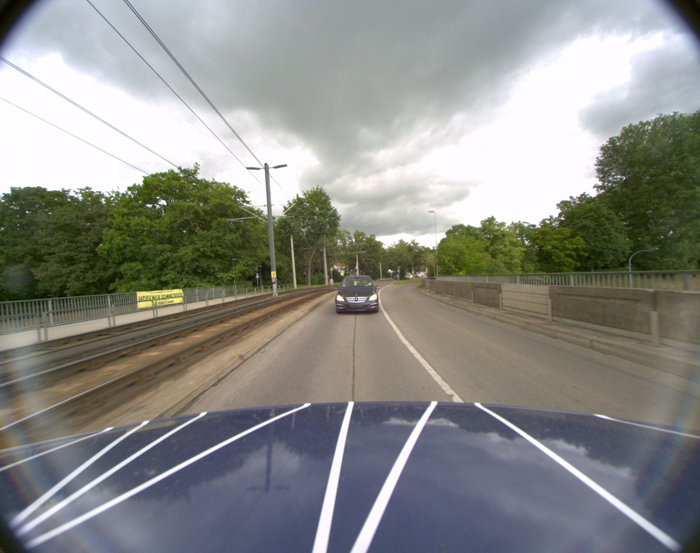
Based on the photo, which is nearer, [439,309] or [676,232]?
[439,309]

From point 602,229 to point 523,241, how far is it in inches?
585

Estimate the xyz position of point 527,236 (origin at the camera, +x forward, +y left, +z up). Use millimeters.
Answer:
(53248, -38239, 9175)

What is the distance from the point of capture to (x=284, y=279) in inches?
1785

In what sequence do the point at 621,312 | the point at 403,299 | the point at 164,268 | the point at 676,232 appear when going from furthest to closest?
the point at 676,232 > the point at 164,268 > the point at 403,299 > the point at 621,312

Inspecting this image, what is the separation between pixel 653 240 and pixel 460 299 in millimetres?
72784

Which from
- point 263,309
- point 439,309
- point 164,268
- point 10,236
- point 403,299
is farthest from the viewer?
point 10,236

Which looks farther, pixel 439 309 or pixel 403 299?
pixel 403 299

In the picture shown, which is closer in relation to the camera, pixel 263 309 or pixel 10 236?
pixel 263 309

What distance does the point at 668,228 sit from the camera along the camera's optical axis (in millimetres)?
51919

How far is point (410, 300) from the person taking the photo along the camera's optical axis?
13704 mm

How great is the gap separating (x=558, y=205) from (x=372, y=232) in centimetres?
5183

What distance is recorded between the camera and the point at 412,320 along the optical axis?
797 centimetres

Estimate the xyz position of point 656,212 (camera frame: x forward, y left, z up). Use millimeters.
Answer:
(49929, -61937, 13602)

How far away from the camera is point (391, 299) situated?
1449cm

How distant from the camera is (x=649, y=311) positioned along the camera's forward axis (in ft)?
13.2

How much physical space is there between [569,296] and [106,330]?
15.0 meters

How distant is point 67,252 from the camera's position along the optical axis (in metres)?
27.5

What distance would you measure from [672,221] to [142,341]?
82.8 meters

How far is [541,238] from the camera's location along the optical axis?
170 ft

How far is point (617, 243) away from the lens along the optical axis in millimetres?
48281

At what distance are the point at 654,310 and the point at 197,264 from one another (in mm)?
27465

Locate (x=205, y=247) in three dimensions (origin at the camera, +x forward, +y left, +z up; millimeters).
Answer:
(23577, 13988, 3063)
